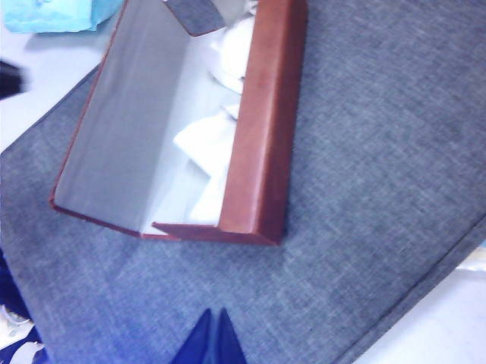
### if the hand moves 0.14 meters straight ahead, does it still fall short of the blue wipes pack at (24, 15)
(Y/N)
Y

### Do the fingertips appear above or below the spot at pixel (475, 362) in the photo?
above

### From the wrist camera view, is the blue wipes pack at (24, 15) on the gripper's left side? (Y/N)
Y

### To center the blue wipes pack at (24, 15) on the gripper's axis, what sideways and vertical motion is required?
0.212 meters to the left and 0.044 meters up

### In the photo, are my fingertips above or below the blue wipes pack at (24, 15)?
below

